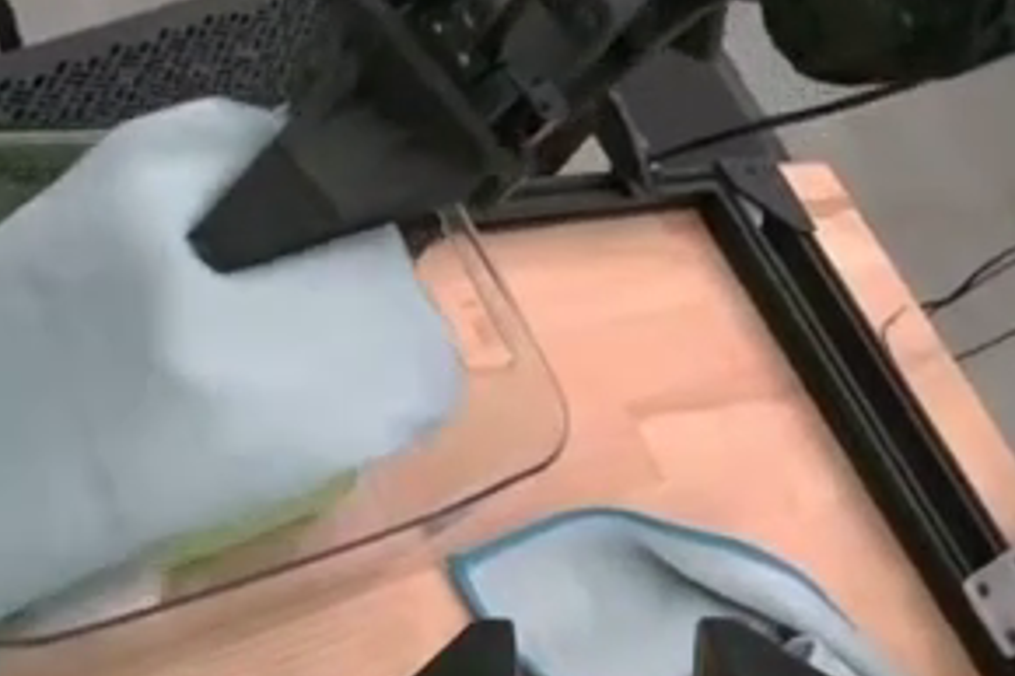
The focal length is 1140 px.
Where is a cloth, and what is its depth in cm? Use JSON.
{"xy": [103, 401], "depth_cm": 29.0}
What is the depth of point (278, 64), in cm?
98.5
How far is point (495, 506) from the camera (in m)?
0.523
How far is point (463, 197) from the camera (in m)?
0.300
